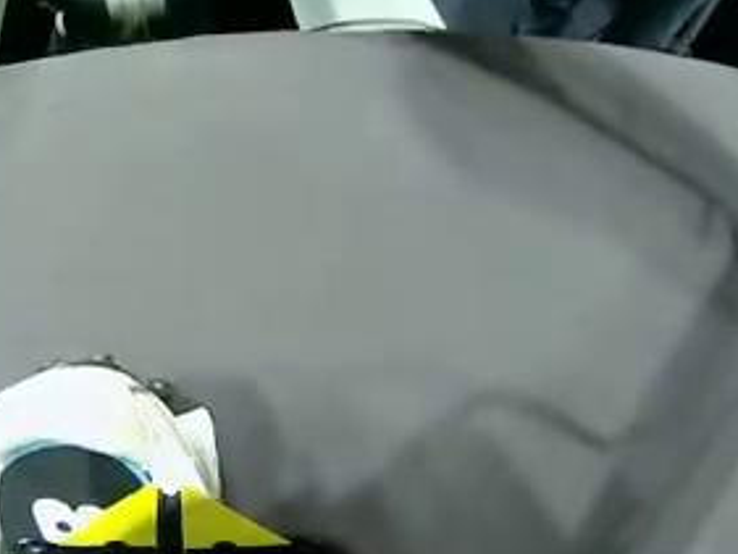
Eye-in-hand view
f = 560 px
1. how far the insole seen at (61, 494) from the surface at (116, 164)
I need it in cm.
It's about 20.9 centimetres.
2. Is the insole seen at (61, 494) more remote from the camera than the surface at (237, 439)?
No
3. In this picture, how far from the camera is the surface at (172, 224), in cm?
Roughly 28.5 centimetres.
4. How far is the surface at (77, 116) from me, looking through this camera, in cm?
I'd say 29.9 centimetres.
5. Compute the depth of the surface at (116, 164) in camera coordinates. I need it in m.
0.292 metres from the camera.
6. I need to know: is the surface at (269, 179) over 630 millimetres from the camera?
No
